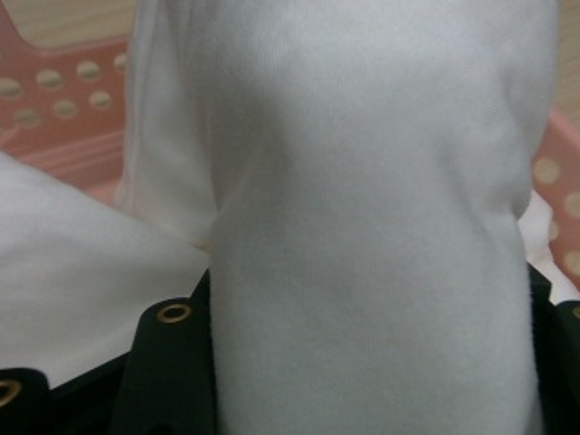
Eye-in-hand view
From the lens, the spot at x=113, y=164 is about 19.3 centimetres away.
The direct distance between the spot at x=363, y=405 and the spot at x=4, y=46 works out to 17.8 centimetres.
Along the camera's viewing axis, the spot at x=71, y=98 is 17.9 centimetres out.
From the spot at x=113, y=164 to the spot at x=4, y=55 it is 5.6 centimetres.
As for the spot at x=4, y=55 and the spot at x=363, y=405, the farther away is the spot at x=4, y=55.
